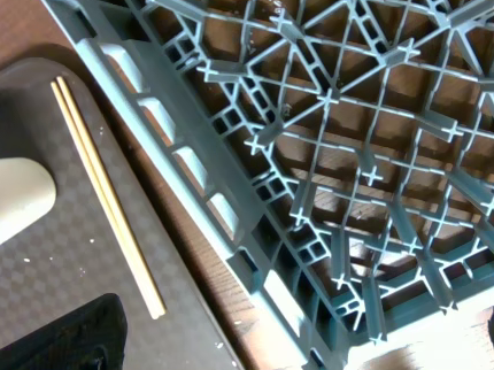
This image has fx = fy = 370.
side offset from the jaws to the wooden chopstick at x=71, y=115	left by 0.207 m
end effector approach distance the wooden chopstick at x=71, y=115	0.253 m
